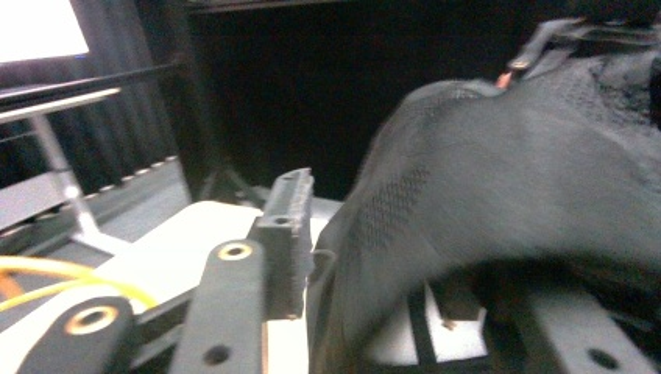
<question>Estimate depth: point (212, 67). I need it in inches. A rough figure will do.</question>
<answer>Relative to the camera, point (212, 67) sits at a depth of 58 inches.</answer>
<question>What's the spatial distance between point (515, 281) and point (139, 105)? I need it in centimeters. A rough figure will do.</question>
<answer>The 3D distance between point (515, 281) and point (139, 105) comes to 261 centimeters.</answer>
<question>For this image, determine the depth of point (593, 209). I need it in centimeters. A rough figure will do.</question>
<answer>From where the picture was taken, point (593, 209) is about 6 centimeters away.</answer>
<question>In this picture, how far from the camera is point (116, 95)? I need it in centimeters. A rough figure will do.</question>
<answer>Along the camera's viewing axis, point (116, 95) is 210 centimeters out.</answer>
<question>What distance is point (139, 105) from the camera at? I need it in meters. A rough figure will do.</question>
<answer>The camera sees point (139, 105) at a depth of 2.24 meters.</answer>
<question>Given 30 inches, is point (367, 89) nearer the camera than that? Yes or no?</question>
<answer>no</answer>
